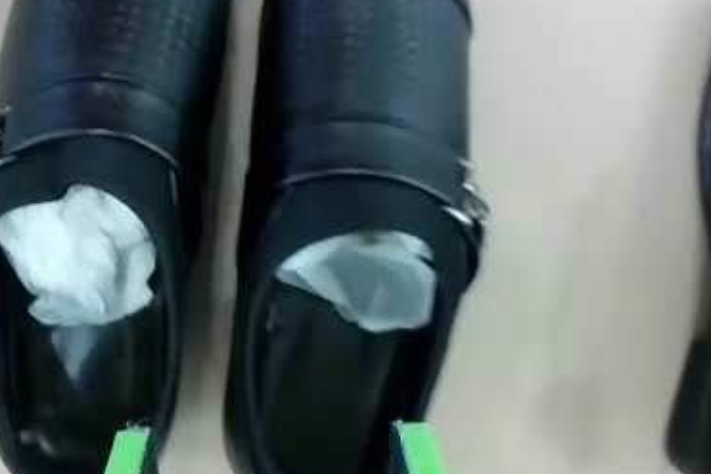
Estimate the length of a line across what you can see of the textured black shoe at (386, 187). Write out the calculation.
Actual span ≈ 7.5 cm
Edge pixels: (247, 173), (476, 197)
Span in pixels = √((476 - 247)² + (197 - 173)²) = 230 px
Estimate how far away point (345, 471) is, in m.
0.23
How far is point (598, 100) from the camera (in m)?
0.29
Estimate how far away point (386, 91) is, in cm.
21.8
